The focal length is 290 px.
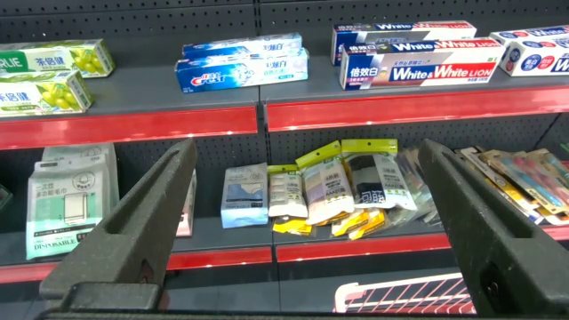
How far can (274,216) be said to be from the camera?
0.757 m

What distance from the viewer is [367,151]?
834mm

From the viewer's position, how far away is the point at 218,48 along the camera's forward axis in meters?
0.478

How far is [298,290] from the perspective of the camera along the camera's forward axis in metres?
1.027

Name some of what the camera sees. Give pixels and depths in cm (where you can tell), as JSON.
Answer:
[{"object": "packets", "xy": [342, 182], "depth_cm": 77.1}, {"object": "white wire grid", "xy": [400, 293]}]

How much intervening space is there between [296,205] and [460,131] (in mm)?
560

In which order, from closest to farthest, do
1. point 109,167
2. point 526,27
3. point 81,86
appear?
point 81,86 < point 526,27 < point 109,167

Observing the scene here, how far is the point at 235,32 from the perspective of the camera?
647 mm

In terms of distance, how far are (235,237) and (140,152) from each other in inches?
15.23

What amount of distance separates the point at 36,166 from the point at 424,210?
3.318 ft

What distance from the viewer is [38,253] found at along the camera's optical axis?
0.697 m

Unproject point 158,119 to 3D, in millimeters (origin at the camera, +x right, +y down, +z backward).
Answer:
(-179, -55, -421)

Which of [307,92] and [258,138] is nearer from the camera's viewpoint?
[307,92]

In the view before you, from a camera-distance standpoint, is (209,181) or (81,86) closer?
(81,86)

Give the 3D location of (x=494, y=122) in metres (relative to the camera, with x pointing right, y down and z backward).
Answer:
(0.626, -0.107, -0.879)

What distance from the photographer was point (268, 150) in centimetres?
87.6

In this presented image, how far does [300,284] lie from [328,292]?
98 mm

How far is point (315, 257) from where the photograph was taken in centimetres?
73.8
